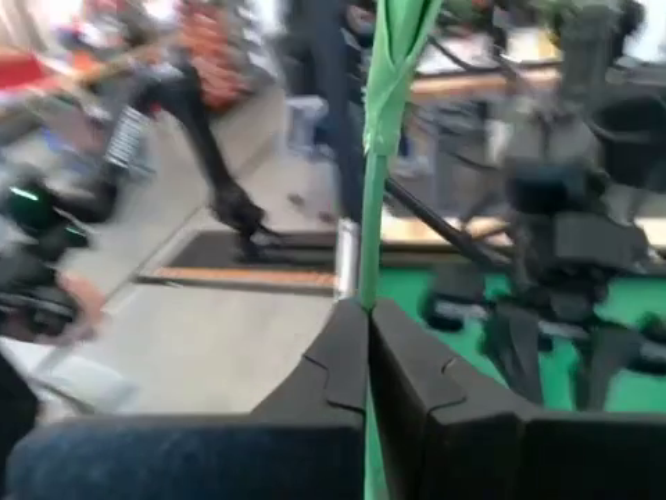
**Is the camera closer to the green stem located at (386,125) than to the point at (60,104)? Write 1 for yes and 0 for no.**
1

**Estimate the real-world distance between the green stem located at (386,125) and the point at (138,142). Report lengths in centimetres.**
about 64.8 cm

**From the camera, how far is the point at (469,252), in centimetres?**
about 79.8 cm

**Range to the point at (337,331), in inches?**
about 3.3 in

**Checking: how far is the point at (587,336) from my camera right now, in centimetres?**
about 32.8 cm

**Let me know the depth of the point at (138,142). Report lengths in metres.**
about 0.656 m

